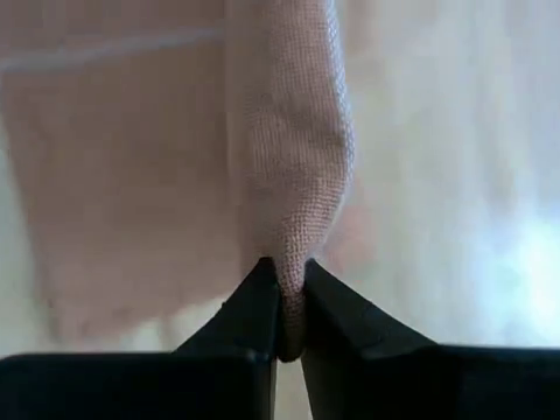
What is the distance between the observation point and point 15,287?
0.627ft

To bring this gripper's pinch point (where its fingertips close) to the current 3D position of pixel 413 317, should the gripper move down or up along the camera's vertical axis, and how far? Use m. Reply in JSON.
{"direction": "down", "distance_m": 0.049}

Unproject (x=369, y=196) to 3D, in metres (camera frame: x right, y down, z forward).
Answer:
(0.056, -0.008, 0.243)

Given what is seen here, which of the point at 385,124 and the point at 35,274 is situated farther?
the point at 385,124

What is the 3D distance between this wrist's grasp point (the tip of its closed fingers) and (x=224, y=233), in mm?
116

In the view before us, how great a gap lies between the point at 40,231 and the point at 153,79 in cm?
10.6

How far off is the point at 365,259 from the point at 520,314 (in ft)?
0.387

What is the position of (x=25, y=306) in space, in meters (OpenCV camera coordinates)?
(-0.137, 0.052, 0.192)

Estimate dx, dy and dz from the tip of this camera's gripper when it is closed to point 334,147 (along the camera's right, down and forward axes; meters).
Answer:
(0.014, -0.038, 0.007)

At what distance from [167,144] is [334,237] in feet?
0.376

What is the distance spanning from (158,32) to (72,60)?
5.1 centimetres

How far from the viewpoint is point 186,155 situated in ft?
0.712

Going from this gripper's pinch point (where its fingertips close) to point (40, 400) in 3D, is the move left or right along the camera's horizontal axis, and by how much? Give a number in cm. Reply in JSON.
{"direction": "left", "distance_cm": 2.4}

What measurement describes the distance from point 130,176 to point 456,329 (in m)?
0.225

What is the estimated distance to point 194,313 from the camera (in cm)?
21.3

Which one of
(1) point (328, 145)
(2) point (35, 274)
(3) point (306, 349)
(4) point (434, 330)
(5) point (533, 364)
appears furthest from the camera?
(4) point (434, 330)

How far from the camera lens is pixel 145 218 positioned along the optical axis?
0.209m

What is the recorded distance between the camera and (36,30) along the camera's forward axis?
0.201 m

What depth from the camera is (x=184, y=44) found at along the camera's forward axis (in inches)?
8.70

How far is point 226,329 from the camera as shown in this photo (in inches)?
2.49

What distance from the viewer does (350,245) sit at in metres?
0.238

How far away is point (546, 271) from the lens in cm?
27.1

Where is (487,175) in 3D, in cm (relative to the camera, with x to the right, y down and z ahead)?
(13.9, -2.3, 26.5)

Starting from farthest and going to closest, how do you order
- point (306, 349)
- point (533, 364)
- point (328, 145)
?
1. point (328, 145)
2. point (306, 349)
3. point (533, 364)

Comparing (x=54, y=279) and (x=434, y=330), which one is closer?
(x=54, y=279)

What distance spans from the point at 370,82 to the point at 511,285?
165 mm

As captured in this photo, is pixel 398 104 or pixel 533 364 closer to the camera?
pixel 533 364
